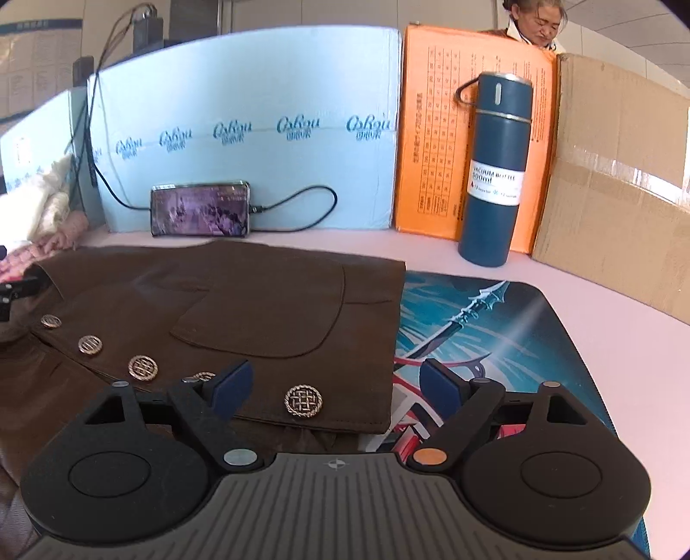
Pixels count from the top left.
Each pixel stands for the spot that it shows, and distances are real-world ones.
Straight-line distance, the spot at (359, 302) to the spot at (358, 402): 9.5 centimetres.
Straight-line distance, the spot at (154, 160) to the spot at (167, 268): 20.7 centimetres.
Straight-line distance, the spot at (271, 334) to the spot at (220, 199): 25.1 centimetres.
The spot at (396, 78) is at a depth of 32.9 centimetres.
Between the spot at (220, 199) and the spot at (359, 302), the one more in the foreground is the spot at (359, 302).
